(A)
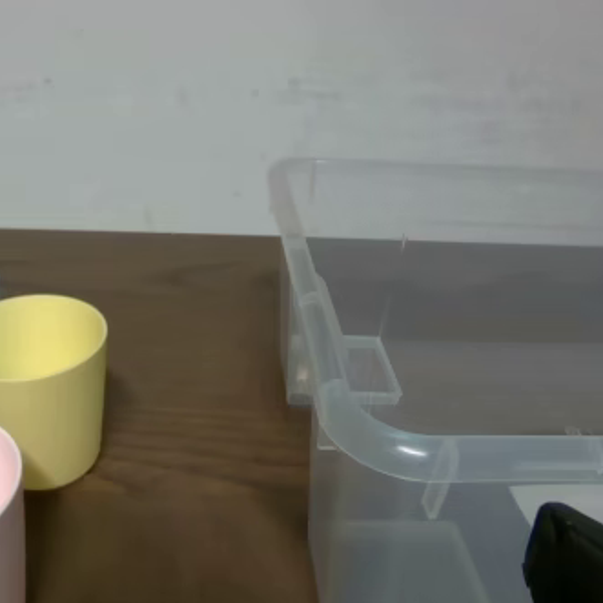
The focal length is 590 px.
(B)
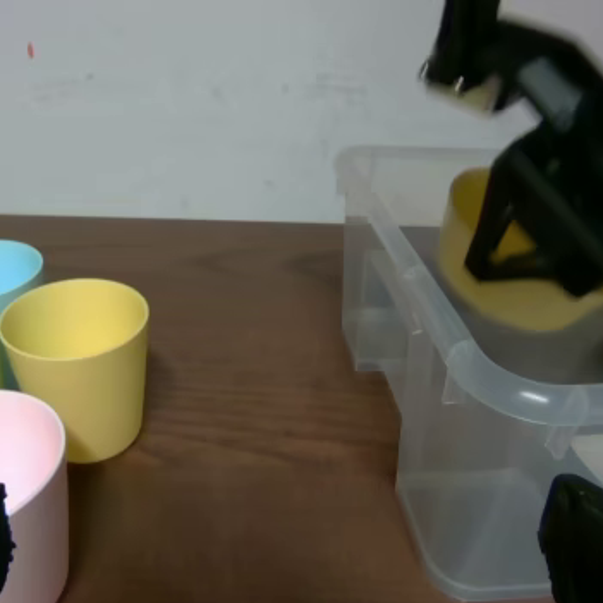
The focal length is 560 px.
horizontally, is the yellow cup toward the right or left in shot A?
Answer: left
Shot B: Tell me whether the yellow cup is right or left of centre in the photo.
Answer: left
